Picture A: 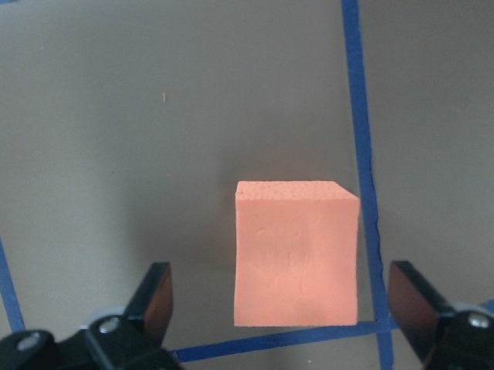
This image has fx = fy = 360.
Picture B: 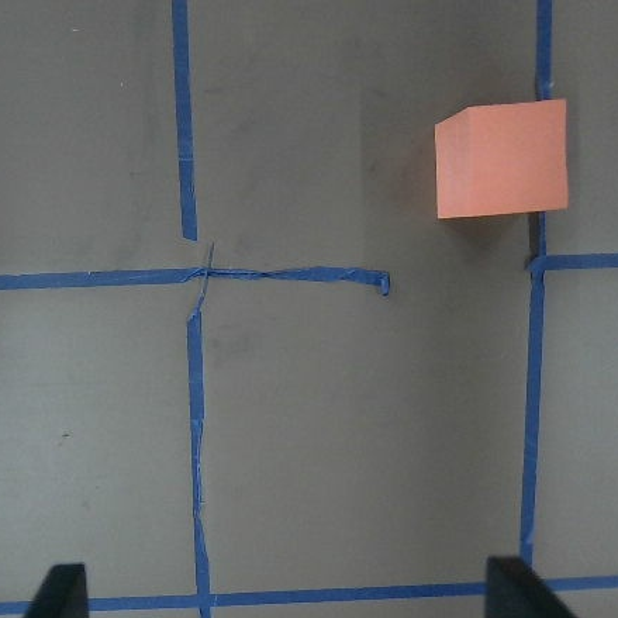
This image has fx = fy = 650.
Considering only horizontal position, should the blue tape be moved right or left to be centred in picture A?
Right
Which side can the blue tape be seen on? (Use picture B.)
Left
